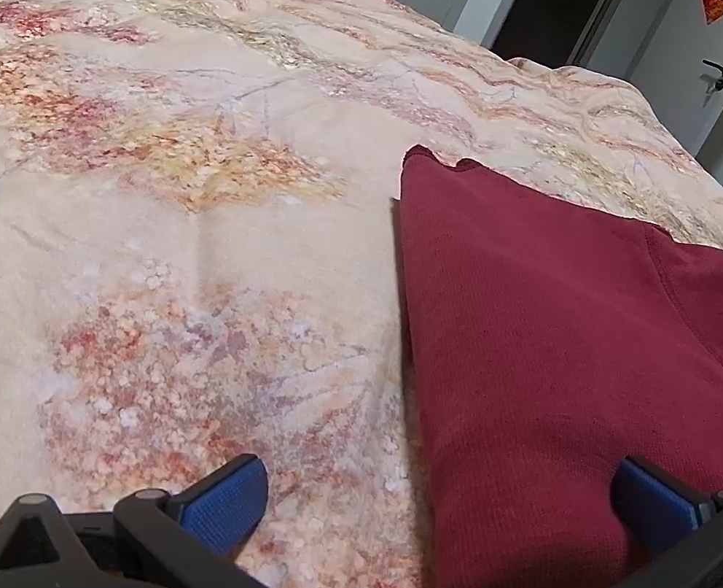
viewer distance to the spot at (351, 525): 139 mm.
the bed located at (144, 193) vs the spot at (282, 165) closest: The bed located at (144, 193).
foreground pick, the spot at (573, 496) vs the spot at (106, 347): The spot at (573, 496).
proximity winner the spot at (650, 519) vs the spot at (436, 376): The spot at (650, 519).
